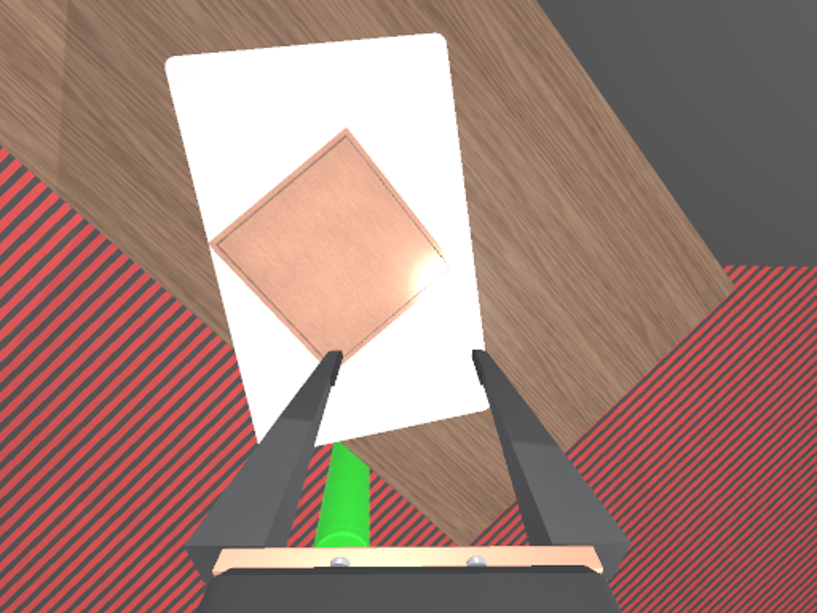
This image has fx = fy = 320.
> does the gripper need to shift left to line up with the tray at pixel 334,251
Yes.
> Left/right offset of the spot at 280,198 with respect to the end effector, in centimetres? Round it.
Left: 17 cm.
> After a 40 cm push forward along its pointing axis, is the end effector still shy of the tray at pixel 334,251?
No.
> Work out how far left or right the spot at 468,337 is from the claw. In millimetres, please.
Right: 95 mm.
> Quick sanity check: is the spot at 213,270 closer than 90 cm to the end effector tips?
Yes.
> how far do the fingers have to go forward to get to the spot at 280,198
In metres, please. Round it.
Around 0.30 m.
